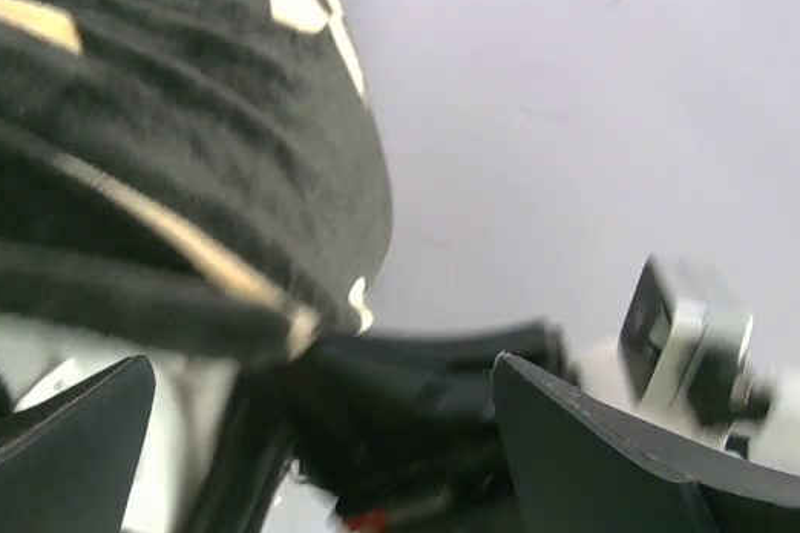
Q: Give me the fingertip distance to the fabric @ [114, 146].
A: Estimated at 4.4 in.
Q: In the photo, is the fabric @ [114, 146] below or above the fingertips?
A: In the photo, the fabric @ [114, 146] is above the fingertips.
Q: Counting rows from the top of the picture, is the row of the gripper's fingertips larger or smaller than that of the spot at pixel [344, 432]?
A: The row number is smaller for the gripper's fingertips.
